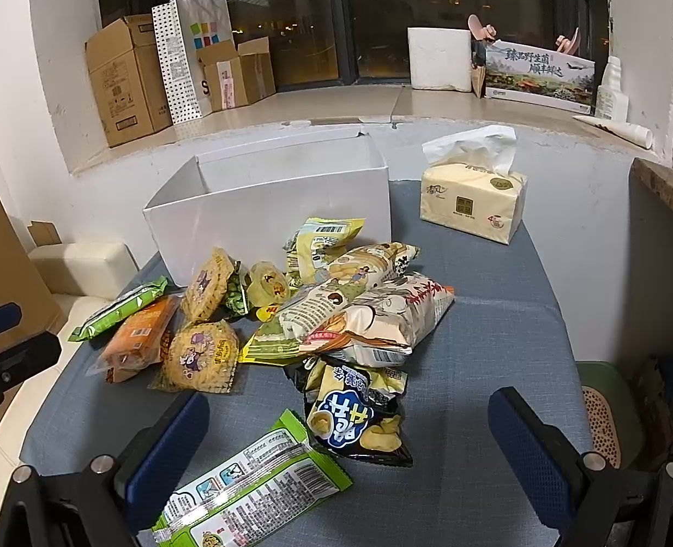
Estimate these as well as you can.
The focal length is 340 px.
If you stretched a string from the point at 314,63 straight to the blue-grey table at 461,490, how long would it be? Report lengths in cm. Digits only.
115.9
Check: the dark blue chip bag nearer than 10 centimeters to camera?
No.
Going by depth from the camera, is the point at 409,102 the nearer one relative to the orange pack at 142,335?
No.
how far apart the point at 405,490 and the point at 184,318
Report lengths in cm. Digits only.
28.9
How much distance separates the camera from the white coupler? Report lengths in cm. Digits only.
No white coupler in this image.
